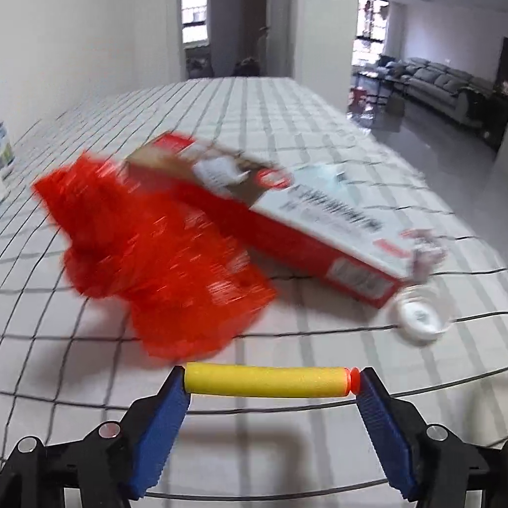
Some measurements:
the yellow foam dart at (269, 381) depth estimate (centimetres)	11
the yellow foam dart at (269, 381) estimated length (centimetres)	6
